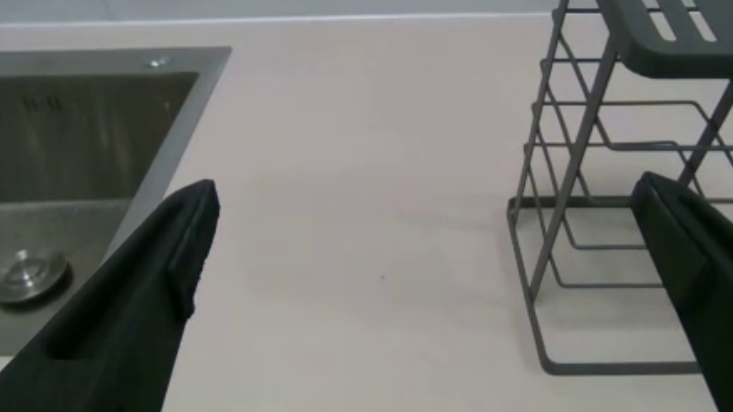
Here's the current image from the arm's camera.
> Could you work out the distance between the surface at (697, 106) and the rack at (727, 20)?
14.1 inches
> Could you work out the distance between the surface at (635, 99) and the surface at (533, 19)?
8.0 inches
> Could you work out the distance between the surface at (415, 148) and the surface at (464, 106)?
3.4 inches
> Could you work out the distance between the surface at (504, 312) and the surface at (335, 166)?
7.7 inches
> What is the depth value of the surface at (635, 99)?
20.6 inches
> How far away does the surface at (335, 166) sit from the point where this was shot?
18.1 inches
